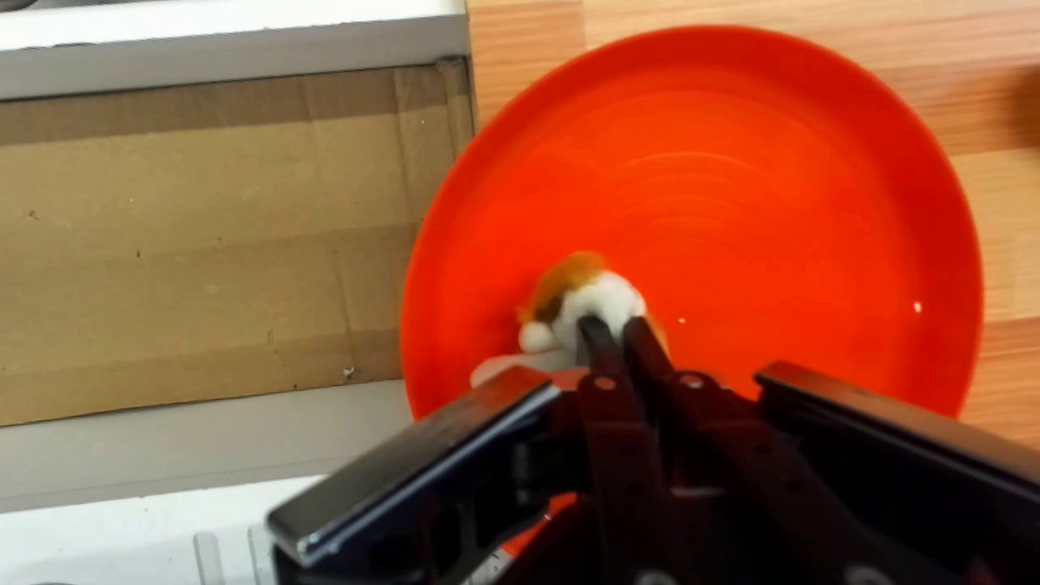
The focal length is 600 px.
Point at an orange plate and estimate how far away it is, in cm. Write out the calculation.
Position in the image: (709, 155)
Edge pixels: (425, 222), (971, 220)
Apparent size = sqrt((971 - 425)**2 + (222 - 220)**2) = 546 px
Real size ~ 17.0 cm
Distance = focal length * real size / apparent size = 600 * 17.0 / 546 = 18.7 cm
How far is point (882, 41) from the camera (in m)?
0.213
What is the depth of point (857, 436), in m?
0.107
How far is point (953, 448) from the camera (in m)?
0.095
